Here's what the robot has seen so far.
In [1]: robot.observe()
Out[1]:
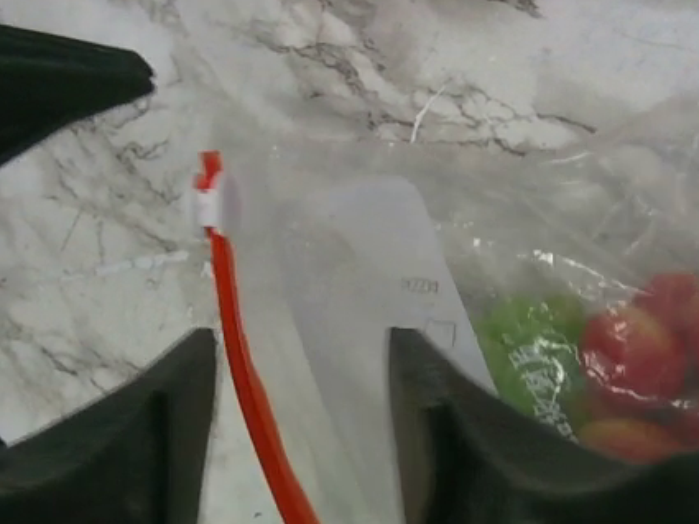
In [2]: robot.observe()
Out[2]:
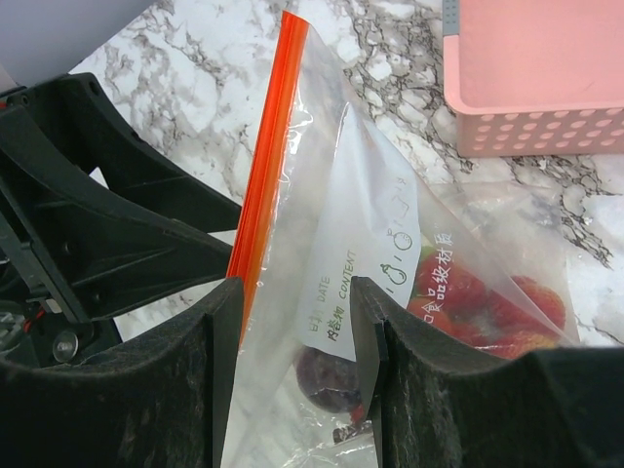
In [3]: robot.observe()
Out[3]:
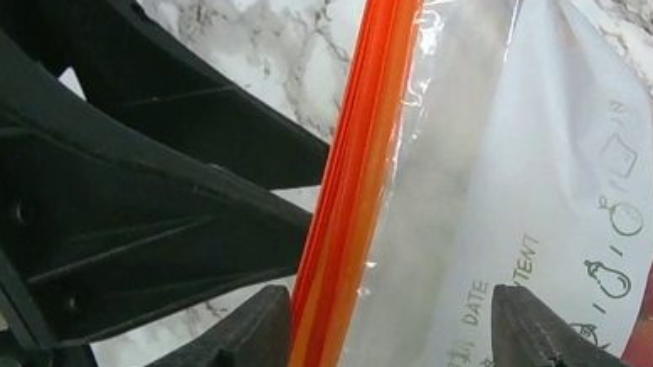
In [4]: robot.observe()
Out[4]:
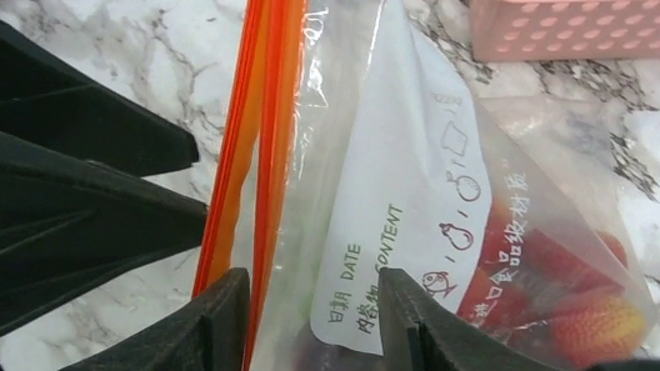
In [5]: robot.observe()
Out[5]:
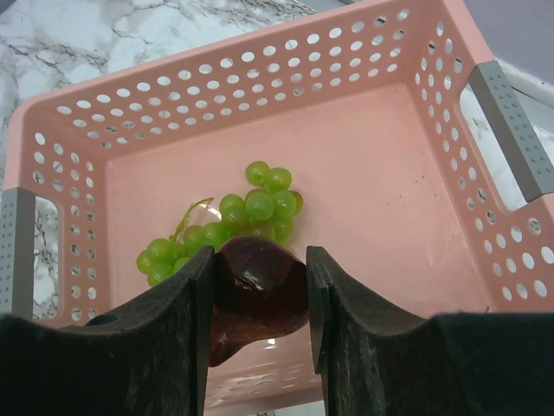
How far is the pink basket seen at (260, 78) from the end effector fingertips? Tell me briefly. About 5.8 inches.
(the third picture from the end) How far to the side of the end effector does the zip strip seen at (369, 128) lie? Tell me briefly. 0.2 inches to the left, approximately.
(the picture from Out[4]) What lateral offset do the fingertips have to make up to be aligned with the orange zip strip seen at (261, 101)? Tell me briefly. Approximately 0.5 inches to the left.
